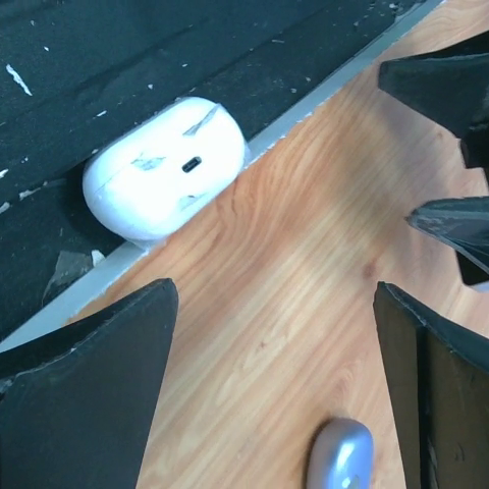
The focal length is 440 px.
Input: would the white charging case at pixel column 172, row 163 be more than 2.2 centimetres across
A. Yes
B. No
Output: A
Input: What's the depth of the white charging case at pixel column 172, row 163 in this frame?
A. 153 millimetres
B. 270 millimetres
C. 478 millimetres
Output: A
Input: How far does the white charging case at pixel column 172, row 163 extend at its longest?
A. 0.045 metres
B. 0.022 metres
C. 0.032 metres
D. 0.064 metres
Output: D
